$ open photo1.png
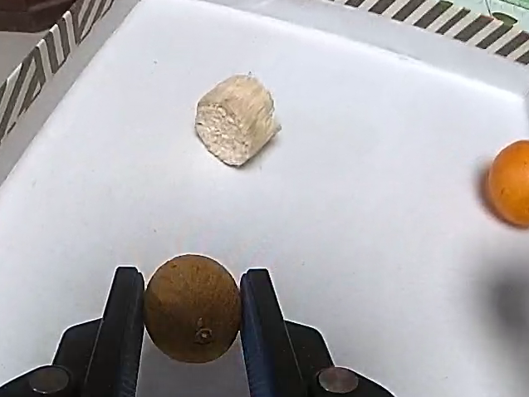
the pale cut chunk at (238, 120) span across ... 3.3 cm
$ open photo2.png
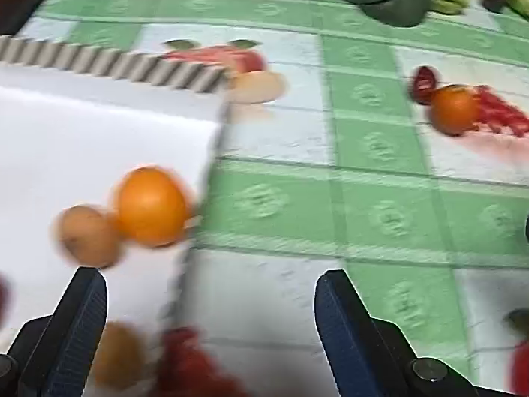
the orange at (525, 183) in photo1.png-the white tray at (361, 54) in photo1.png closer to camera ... The orange
